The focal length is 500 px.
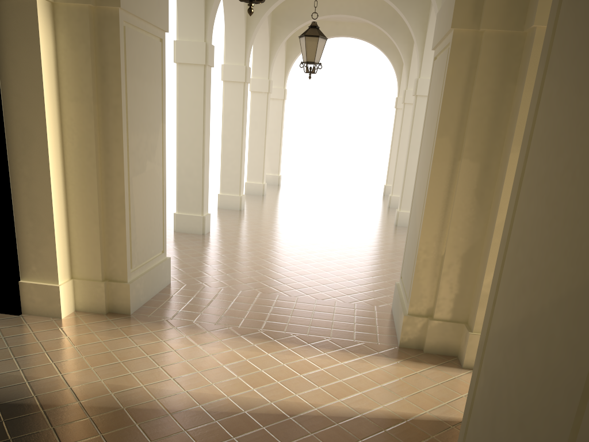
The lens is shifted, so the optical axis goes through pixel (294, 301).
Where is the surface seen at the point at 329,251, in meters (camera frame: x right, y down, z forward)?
(0.76, -1.10, 11.01)

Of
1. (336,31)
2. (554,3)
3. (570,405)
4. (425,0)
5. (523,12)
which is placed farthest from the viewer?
(336,31)

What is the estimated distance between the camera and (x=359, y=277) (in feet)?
30.1

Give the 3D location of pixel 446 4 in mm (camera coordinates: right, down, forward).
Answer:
(1706, -3324, 5649)

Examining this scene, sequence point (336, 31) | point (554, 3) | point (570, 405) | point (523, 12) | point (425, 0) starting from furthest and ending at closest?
point (336, 31), point (425, 0), point (523, 12), point (554, 3), point (570, 405)

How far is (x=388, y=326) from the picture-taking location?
22.9ft

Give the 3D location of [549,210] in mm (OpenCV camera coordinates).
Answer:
(1090, -390, 2158)

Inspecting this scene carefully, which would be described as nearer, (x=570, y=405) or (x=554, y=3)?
(x=570, y=405)

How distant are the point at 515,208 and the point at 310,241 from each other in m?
9.26

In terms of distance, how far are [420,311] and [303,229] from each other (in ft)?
24.2

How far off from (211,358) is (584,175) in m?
4.37

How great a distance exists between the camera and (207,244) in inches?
420

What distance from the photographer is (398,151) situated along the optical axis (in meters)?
17.8

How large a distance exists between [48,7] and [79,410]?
4.31 metres

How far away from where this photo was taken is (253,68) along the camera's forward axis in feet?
57.3

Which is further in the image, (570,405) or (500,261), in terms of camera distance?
(500,261)

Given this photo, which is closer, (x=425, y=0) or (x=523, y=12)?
(x=523, y=12)

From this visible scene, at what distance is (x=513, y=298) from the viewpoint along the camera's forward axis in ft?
8.13

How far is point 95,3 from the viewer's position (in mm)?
5492

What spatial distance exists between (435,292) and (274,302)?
2.47m

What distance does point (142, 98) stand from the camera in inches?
251

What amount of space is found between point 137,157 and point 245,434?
3.97 meters

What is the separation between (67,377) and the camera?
16.2ft
